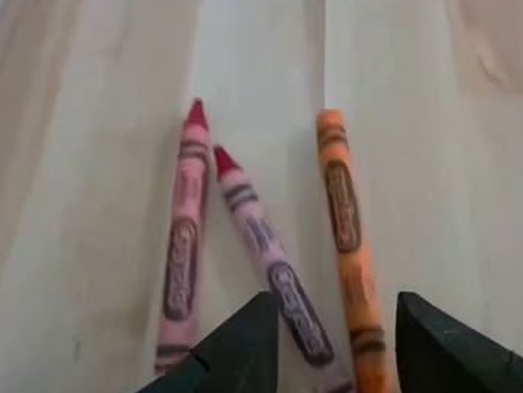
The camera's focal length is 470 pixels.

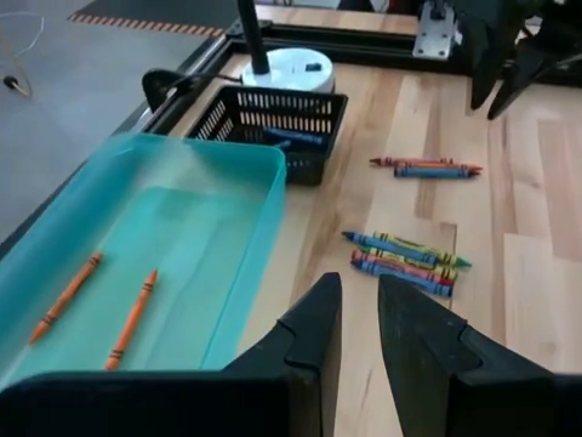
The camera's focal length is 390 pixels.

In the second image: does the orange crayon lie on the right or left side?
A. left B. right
A

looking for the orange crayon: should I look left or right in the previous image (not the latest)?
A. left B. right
B

